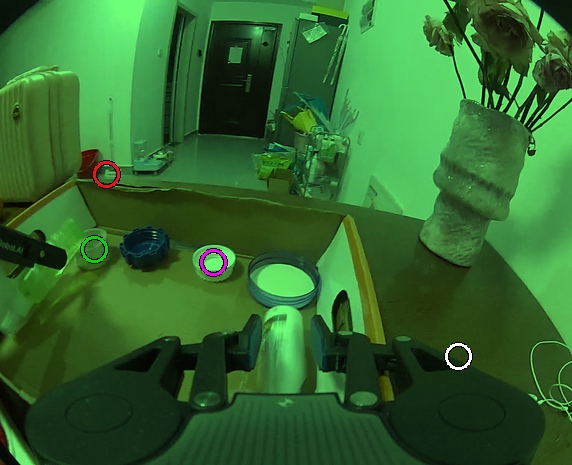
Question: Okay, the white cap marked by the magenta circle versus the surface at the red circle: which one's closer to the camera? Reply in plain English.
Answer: Should be the white cap marked by the magenta circle.

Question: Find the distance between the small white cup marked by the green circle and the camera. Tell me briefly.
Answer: Maybe 22 centimeters.

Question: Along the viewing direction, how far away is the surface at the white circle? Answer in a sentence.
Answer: Its depth is about 21 centimeters.

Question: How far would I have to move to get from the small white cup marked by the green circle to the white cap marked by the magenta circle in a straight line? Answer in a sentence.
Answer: My estimate is 13 centimeters.

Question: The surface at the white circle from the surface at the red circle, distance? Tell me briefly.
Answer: About 310 centimeters.

